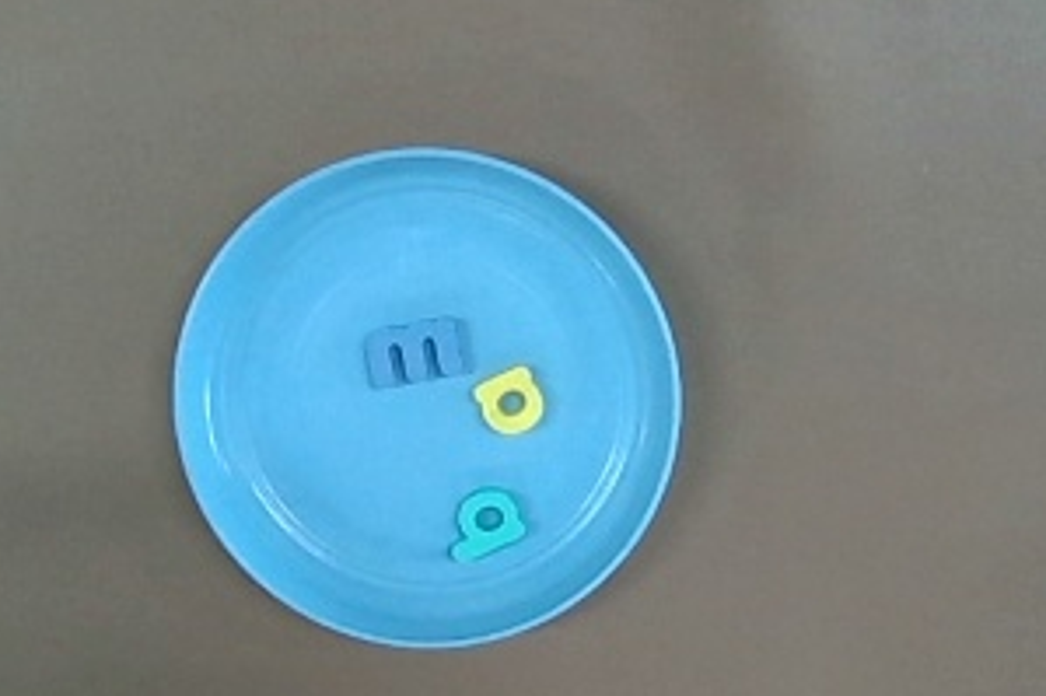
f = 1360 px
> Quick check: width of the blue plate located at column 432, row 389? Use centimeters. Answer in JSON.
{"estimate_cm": 19.8}
